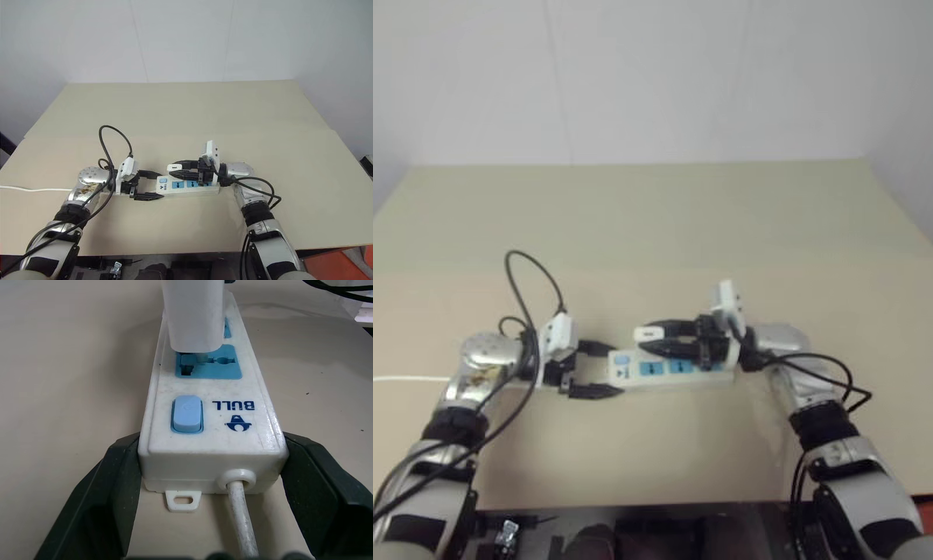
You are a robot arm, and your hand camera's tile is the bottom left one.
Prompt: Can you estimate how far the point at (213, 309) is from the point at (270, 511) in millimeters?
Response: As the crow flies, the point at (270, 511) to the point at (213, 309) is 87 mm.

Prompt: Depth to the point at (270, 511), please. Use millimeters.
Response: The camera depth at the point at (270, 511) is 100 mm.

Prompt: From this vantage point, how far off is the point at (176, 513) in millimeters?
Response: The point at (176, 513) is at a depth of 98 mm.

